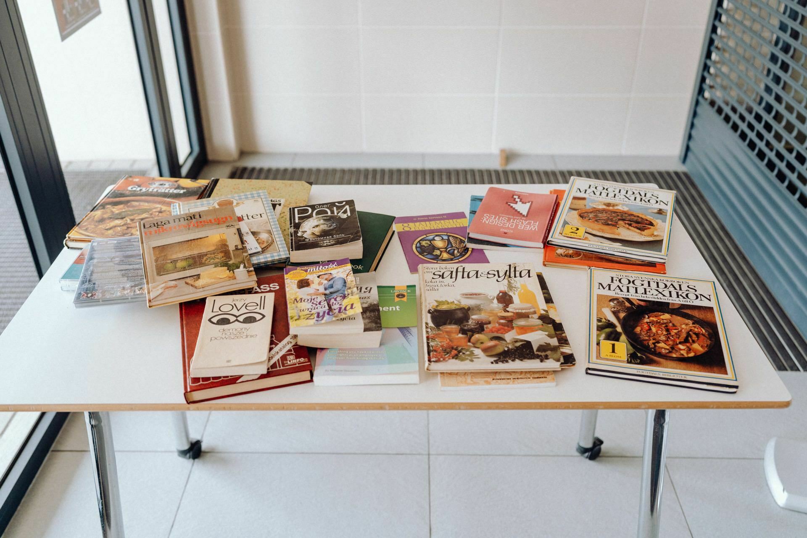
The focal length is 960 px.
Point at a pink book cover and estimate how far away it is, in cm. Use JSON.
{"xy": [514, 215], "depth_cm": 174.2}
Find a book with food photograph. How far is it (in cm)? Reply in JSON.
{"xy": [658, 331], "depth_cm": 145.8}
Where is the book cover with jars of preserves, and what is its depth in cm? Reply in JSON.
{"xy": [489, 319], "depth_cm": 148.5}
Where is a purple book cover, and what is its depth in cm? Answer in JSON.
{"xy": [436, 239], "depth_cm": 171.8}
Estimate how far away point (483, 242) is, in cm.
169.9
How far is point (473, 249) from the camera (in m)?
1.690
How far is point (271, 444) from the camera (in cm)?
212.4
